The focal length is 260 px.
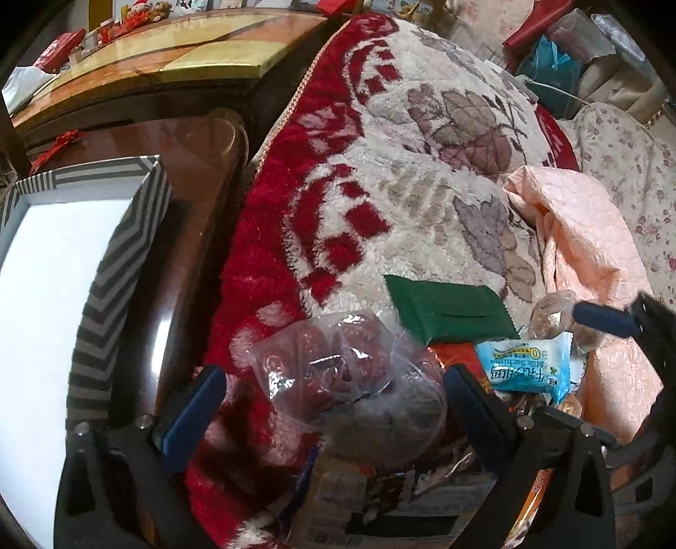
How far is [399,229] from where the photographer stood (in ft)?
0.596

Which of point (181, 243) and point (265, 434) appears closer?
point (265, 434)

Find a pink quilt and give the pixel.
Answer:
(592, 262)

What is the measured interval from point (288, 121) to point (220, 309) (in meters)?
0.214

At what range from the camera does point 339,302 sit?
15.1cm

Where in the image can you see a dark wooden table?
(190, 169)

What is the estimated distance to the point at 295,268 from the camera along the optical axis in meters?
0.156

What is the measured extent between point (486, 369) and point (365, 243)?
0.111 meters

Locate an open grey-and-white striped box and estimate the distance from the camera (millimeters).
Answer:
[123, 262], 97 millimeters

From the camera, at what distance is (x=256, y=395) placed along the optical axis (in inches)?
4.72

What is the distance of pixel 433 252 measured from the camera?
182mm

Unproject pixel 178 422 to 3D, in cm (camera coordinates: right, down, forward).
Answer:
(-5.0, 4.3, 6.5)

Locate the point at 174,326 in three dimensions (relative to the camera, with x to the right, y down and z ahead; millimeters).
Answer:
(-83, 18, 115)

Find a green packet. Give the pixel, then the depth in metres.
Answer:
[448,313], 0.143 metres

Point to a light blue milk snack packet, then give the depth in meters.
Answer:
(528, 368), 0.119 meters

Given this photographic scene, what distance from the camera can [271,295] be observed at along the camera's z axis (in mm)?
148

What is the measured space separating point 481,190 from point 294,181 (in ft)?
0.653

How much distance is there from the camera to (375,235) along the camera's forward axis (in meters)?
0.174

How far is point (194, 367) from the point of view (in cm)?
12.4

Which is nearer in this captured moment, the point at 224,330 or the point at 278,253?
the point at 224,330

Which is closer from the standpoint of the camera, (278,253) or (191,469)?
(191,469)

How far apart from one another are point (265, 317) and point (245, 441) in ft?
0.228
